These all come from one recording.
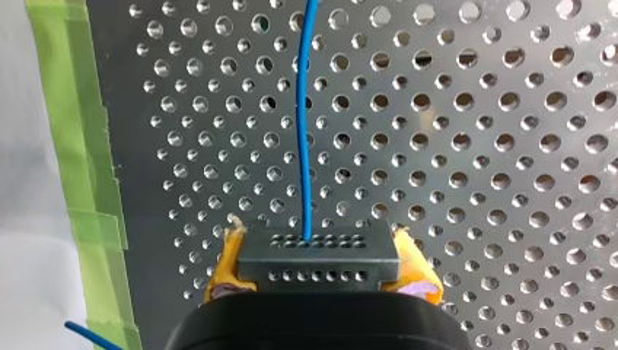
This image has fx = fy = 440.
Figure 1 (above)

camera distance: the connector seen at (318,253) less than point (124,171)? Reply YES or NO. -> YES
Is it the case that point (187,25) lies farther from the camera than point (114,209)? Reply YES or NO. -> NO
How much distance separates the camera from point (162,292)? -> 31 cm
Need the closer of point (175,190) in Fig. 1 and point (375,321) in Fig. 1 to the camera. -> Point (375,321) in Fig. 1
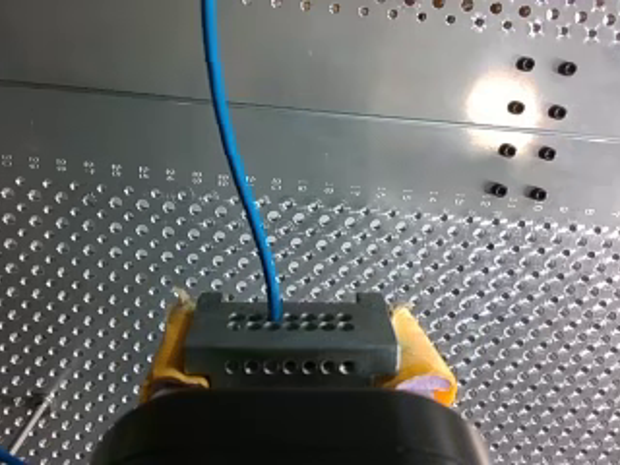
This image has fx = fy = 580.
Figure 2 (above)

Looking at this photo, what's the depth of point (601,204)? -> 46 cm
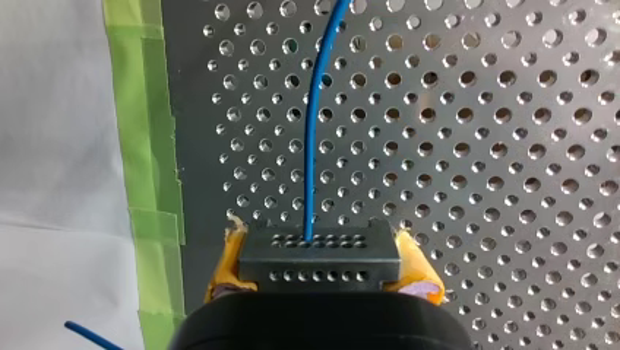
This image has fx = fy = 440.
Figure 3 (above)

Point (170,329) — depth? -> 36 cm
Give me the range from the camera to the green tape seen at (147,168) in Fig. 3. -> 31 cm
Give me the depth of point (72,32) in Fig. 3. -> 29 cm
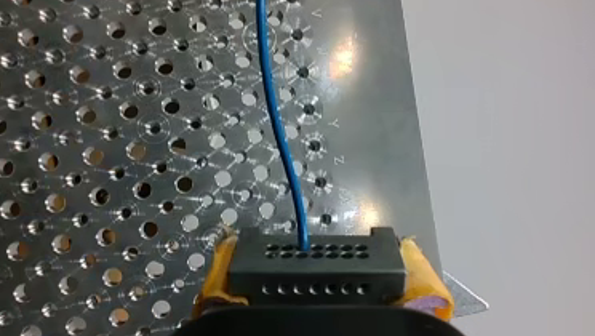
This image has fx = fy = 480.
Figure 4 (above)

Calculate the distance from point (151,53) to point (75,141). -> 6 cm
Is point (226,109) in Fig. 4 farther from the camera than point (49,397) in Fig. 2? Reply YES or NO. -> NO
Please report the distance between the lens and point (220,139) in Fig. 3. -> 29 cm
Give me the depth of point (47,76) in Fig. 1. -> 26 cm
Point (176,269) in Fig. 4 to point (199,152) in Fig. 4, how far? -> 6 cm
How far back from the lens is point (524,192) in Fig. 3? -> 26 cm
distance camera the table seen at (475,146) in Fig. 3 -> 26 cm
